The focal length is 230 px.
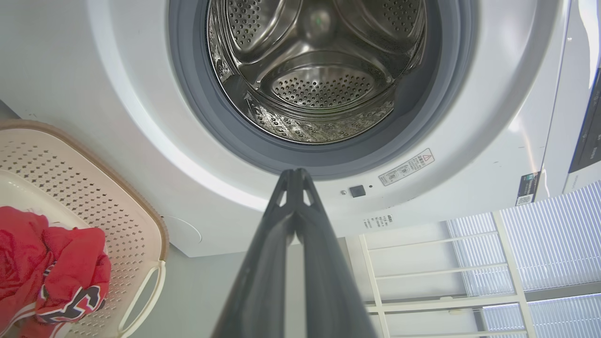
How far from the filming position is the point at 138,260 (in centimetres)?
39.9

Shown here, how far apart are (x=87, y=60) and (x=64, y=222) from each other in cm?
29.5

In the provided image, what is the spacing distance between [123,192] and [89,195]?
0.064 meters

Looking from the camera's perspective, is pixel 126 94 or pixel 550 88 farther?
pixel 126 94

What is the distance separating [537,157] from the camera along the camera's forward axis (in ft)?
0.935

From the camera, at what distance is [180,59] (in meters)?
0.281

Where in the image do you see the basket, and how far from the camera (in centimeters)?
(117,201), 38.2 centimeters

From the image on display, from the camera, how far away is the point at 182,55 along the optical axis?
278 millimetres

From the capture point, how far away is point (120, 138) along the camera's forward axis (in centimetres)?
34.4

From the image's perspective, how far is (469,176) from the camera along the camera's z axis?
0.313 meters

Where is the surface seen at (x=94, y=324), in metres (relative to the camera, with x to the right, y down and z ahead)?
(-0.300, 0.239, 0.322)

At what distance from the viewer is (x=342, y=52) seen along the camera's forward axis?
61.3cm

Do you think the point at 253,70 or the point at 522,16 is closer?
the point at 522,16

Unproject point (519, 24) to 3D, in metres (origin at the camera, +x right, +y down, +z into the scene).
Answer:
(0.220, -0.137, 0.214)

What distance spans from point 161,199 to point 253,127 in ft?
0.717

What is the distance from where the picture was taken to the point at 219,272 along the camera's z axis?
68.0 cm

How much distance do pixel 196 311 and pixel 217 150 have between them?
1.538 feet

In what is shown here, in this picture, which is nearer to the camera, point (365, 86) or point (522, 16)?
point (522, 16)

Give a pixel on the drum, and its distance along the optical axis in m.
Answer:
(319,84), 0.677 m
